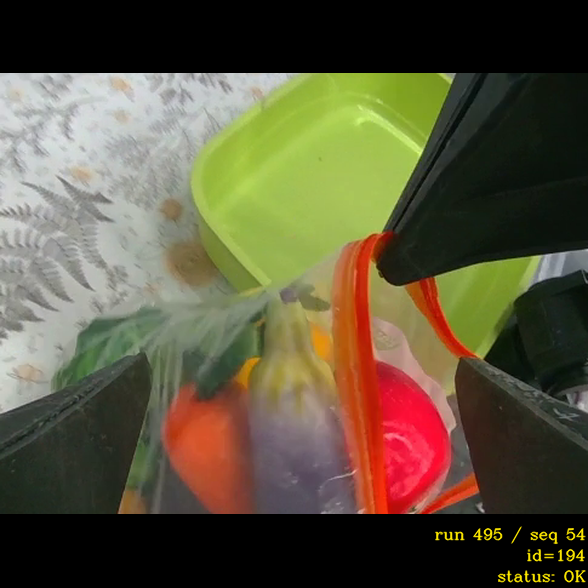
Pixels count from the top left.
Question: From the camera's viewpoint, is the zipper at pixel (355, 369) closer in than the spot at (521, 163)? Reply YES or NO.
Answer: NO.

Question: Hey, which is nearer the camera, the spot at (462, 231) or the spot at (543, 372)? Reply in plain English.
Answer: Of the spot at (462, 231) and the spot at (543, 372), the shallower in depth is the spot at (462, 231).

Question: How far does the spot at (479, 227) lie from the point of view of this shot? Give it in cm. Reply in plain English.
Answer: The spot at (479, 227) is at a depth of 15.6 centimetres.

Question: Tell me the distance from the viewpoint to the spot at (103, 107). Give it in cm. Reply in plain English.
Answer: The camera's distance to the spot at (103, 107) comes out to 49.2 centimetres.

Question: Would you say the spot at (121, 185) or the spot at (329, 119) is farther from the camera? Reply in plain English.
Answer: In this photo, of the spot at (121, 185) and the spot at (329, 119), the more distant one is the spot at (329, 119).

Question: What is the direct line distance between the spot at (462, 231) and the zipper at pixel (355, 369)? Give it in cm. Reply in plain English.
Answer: The actual distance between the spot at (462, 231) and the zipper at pixel (355, 369) is close to 5.5 centimetres.

